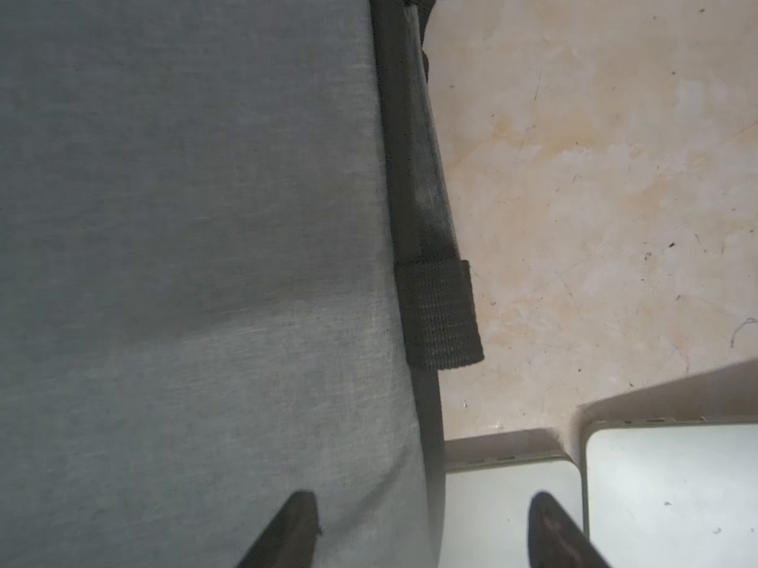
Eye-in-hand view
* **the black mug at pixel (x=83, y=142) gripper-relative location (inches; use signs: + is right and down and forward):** Black mug not visible
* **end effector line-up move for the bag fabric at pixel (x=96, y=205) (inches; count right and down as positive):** -3.3, -2.1
